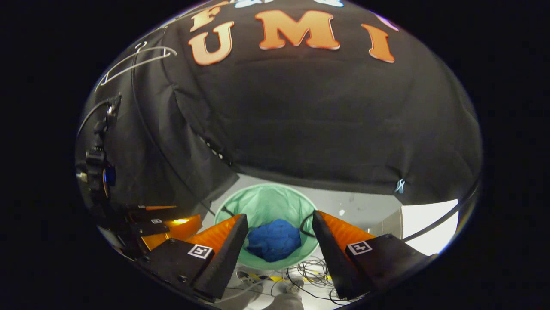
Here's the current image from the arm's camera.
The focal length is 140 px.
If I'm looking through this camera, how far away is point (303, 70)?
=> Around 47.9 centimetres.
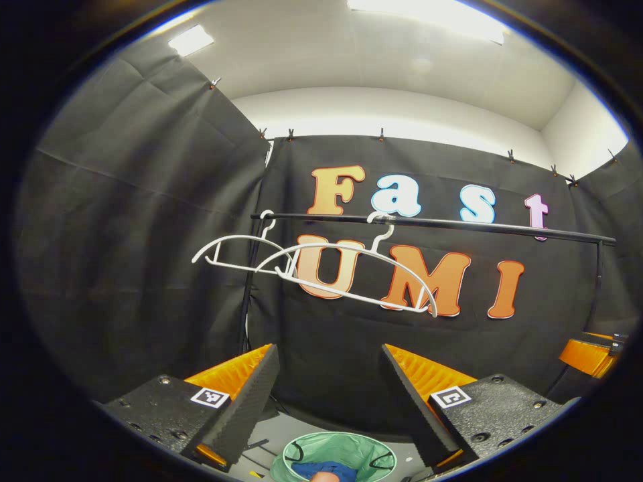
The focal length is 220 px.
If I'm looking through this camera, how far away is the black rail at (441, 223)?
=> Around 34.7 centimetres.
